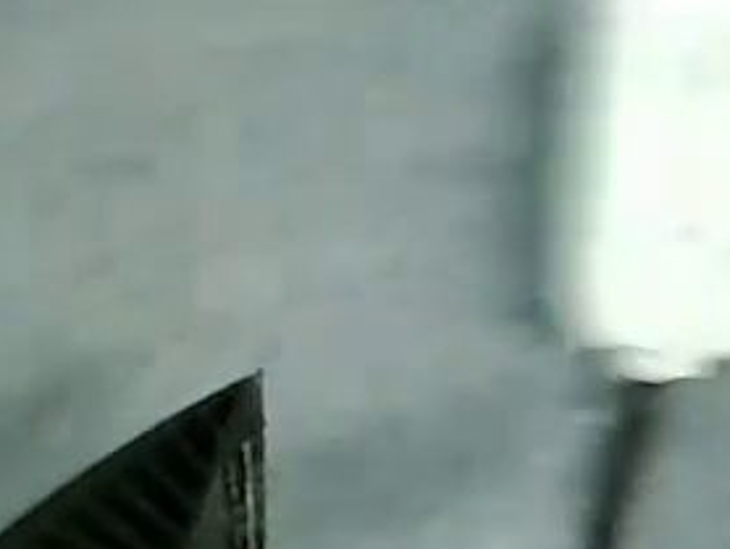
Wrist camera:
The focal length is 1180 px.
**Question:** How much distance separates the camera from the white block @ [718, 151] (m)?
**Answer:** 0.142 m.

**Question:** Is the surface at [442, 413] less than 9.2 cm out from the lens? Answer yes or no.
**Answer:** No.

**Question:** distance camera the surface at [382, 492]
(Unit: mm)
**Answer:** 186 mm.

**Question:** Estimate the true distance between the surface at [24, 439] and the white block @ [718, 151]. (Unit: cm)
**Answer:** 10.9 cm.

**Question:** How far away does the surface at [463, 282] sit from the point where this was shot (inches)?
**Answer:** 6.7 in.

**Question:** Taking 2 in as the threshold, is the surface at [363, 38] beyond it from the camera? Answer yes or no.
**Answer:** Yes.

